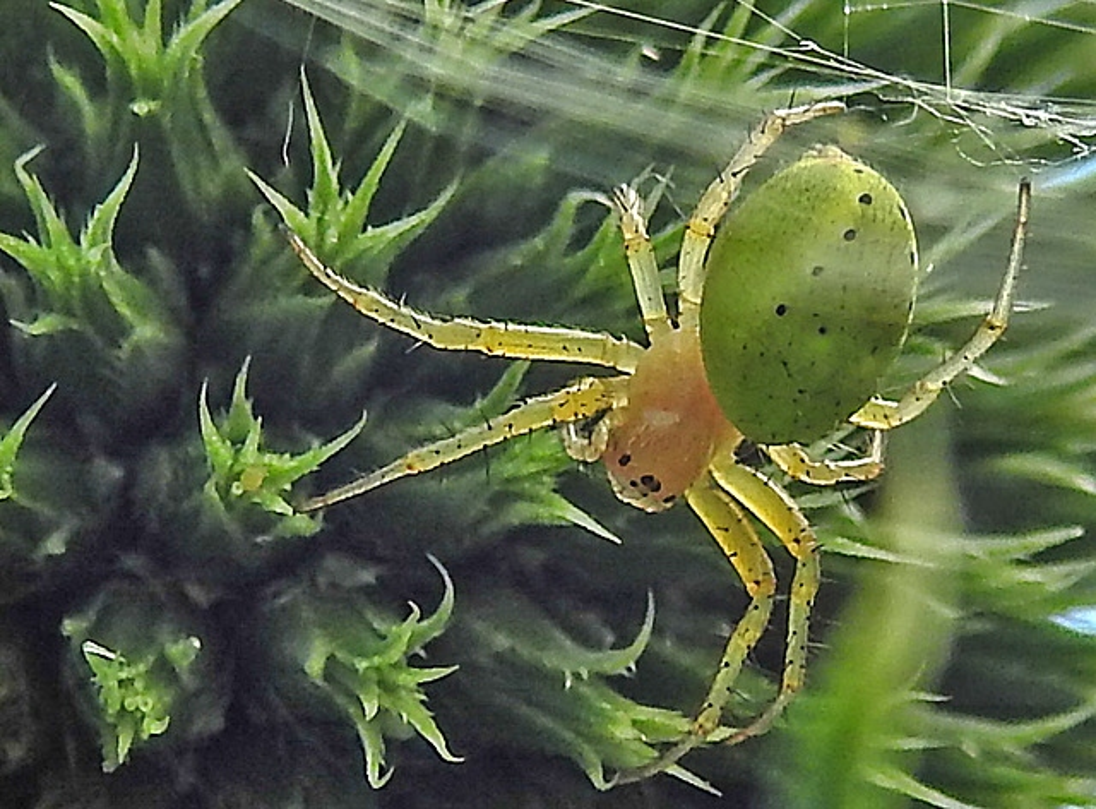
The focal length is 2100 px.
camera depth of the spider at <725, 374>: 1.5 in
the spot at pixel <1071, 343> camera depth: 1.7 in
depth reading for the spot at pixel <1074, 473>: 1.7 in
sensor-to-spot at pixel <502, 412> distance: 1.6 in
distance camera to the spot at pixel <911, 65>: 1.7 in
